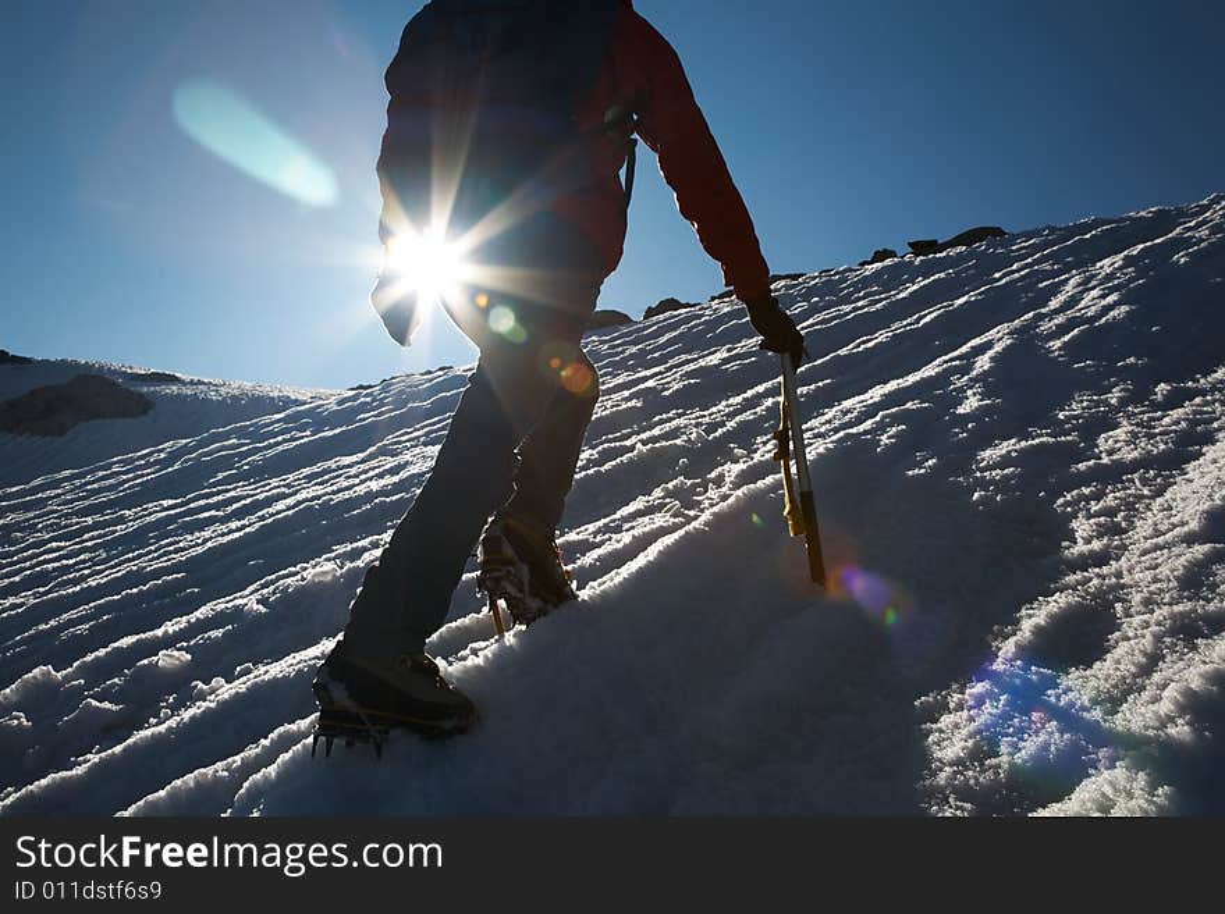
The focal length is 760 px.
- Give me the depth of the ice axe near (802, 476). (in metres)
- 1.671 m
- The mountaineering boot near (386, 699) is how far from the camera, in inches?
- 50.8 in
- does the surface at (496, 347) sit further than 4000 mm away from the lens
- No
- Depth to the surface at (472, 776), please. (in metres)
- 1.257 m
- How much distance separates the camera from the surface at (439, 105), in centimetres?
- 140.6 cm
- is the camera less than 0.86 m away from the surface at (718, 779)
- No
